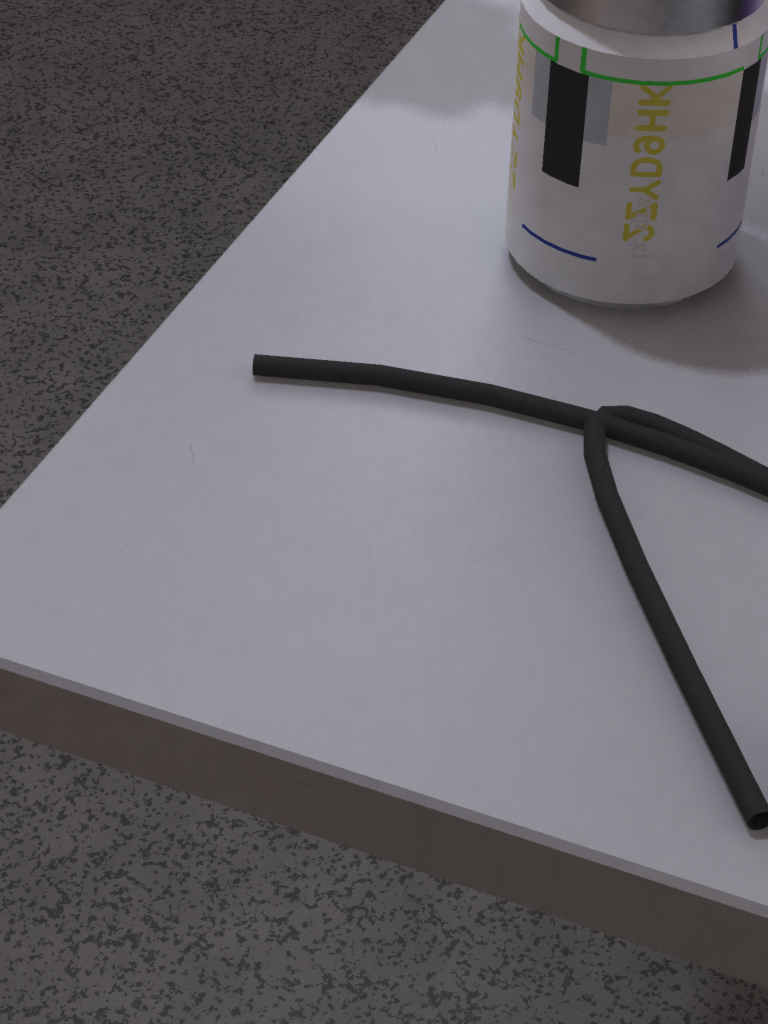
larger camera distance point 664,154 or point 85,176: point 85,176
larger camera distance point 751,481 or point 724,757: point 751,481
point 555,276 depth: 25.9 inches
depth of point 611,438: 23.9 inches
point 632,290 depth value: 25.7 inches
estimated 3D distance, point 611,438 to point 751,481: 1.8 inches
